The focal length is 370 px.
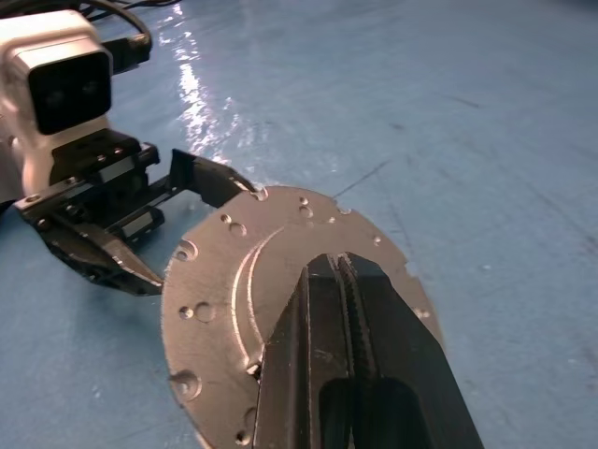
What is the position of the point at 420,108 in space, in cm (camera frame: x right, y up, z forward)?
(10.4, 10.0, 31.1)

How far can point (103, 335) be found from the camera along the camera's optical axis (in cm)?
19.8

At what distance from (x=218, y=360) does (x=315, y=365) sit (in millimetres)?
36

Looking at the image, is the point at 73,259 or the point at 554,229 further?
the point at 554,229

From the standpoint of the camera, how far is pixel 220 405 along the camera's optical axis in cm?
8.2

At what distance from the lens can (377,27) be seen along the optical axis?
1.445 feet

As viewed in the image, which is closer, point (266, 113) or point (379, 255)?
point (379, 255)

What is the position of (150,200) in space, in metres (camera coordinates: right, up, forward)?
(-0.088, 0.016, 0.221)

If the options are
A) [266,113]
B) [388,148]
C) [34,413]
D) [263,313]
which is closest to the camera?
[263,313]

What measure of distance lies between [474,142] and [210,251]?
23.5cm

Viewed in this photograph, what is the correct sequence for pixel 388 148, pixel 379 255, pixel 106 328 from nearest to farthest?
pixel 379 255, pixel 106 328, pixel 388 148

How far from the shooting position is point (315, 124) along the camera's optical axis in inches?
12.37

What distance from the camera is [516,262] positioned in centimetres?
19.7

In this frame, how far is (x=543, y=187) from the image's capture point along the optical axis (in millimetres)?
231

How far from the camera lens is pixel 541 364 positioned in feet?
0.52

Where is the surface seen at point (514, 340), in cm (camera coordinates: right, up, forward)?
(10.0, -5.2, 16.8)

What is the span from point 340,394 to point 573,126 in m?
0.30

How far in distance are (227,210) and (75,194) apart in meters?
0.11

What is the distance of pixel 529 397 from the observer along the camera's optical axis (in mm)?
150

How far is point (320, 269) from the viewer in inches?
3.38

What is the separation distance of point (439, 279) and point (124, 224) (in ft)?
0.58

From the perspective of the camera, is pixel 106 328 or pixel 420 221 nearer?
pixel 106 328

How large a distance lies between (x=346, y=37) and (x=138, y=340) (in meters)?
0.40
